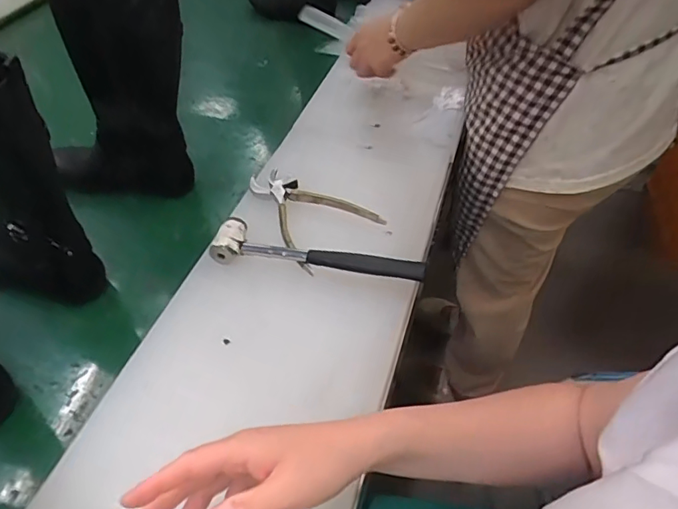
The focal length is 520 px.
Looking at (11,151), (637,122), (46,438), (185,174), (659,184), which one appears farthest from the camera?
(659,184)

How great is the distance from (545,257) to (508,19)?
41.1 cm

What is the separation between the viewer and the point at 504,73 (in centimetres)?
65.1

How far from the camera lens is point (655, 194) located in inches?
58.67

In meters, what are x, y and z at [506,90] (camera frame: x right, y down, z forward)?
(0.207, -0.202, 0.653)

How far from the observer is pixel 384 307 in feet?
1.837

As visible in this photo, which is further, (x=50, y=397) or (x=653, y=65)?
(x=653, y=65)

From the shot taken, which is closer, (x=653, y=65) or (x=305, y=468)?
(x=305, y=468)

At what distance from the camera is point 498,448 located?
396 mm

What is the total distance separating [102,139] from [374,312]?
46.2cm

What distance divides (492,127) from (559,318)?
1.196 metres

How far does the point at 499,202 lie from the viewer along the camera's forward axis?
2.444ft

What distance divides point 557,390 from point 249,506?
0.266 metres

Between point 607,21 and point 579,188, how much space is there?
0.718ft

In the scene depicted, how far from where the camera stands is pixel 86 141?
71.7cm

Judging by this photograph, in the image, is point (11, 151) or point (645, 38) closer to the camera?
point (11, 151)

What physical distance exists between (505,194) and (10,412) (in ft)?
2.102

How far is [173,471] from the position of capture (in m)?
0.322

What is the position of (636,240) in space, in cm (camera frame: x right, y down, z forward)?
(89.0, -4.1, 160.7)

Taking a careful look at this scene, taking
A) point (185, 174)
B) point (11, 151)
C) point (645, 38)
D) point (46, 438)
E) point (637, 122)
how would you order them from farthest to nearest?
point (185, 174) → point (637, 122) → point (645, 38) → point (46, 438) → point (11, 151)

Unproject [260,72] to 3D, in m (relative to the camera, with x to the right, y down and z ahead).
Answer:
(-0.159, -0.367, 1.037)

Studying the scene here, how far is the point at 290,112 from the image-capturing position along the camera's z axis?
1088 millimetres

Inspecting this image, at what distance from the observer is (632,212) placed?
60.14 inches
